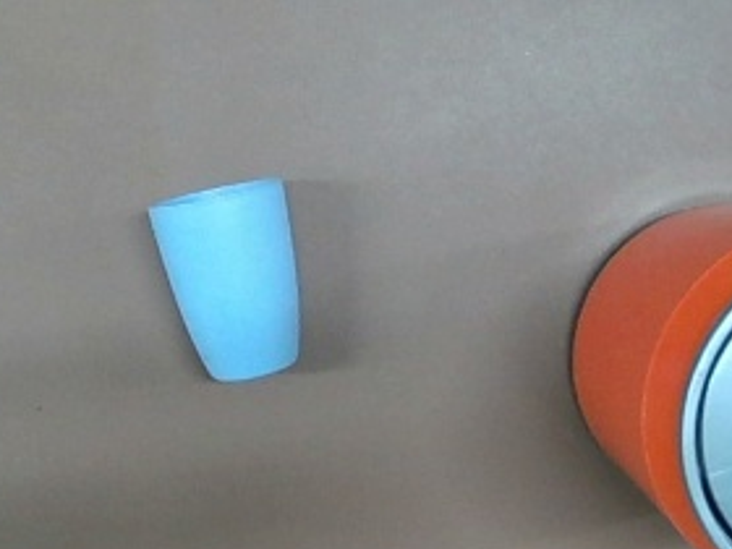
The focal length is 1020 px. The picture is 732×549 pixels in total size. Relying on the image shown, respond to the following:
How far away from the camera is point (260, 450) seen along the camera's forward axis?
2.073 feet

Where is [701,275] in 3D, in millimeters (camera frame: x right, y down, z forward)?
(152, 1, 457)

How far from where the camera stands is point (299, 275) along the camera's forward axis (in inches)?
24.44

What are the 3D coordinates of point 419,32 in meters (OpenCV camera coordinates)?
(0.032, -0.141, 0.603)

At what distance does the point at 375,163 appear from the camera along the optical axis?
2.010ft

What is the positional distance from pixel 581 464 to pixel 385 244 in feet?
0.605

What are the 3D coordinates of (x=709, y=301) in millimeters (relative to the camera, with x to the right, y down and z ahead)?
(150, 12, 439)

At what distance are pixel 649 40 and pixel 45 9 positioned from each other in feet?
1.167

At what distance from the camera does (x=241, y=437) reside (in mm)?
632

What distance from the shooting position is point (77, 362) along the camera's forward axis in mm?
629

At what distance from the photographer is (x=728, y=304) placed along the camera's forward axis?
425 millimetres

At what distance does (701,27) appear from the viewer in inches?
23.54

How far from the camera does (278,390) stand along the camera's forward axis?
62.8cm

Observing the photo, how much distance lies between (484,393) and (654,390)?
7.18 inches

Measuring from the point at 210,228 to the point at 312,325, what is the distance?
0.096 metres

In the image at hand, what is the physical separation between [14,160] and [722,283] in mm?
415

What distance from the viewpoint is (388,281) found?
2.032ft

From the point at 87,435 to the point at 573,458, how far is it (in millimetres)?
305
